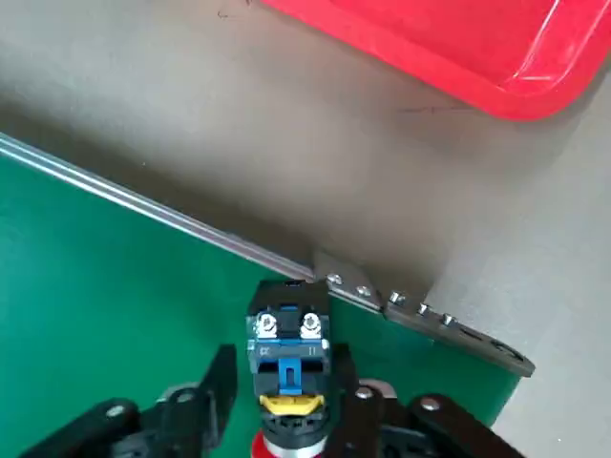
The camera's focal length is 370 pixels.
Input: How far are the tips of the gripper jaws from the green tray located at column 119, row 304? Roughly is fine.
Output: 8 cm
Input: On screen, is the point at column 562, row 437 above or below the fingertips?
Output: below
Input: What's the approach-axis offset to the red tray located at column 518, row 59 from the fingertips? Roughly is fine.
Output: 7 cm
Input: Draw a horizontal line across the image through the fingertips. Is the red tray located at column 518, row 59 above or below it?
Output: above
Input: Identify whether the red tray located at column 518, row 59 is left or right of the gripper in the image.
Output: right
